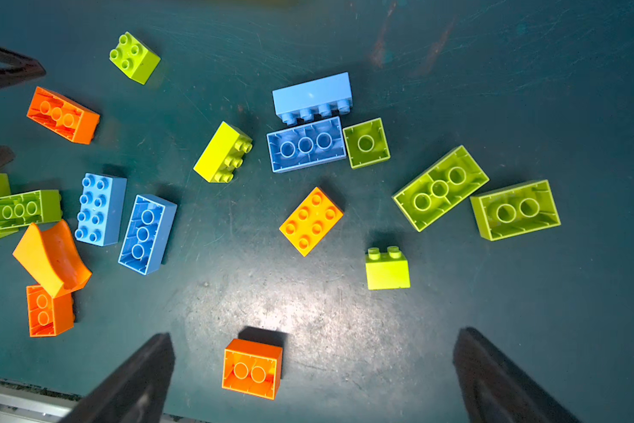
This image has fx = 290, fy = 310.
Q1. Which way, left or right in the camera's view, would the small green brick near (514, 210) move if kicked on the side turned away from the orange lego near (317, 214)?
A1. left

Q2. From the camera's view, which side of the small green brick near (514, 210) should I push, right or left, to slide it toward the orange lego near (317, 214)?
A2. right

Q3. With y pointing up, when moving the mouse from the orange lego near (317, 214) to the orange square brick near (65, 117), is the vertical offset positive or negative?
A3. positive

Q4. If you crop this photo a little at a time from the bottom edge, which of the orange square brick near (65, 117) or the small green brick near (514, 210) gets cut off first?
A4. the small green brick

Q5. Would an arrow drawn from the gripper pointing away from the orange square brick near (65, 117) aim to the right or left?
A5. right

